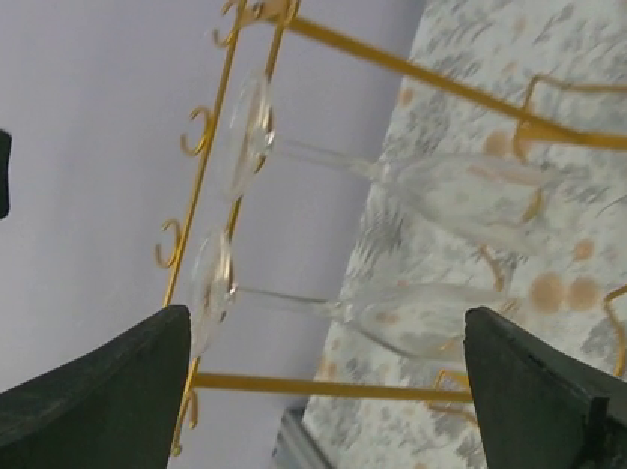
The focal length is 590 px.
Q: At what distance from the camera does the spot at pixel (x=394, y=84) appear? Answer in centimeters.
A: 89.0 centimeters.
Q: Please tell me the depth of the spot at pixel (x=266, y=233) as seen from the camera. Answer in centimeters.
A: 89.0 centimeters.
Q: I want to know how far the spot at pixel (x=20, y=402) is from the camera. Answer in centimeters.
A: 8.3 centimeters.
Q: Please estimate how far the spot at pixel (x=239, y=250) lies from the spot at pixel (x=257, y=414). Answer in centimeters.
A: 28.2 centimeters.
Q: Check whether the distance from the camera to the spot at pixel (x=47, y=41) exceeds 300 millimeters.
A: Yep.
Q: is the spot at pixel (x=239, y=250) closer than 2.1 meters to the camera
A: Yep.
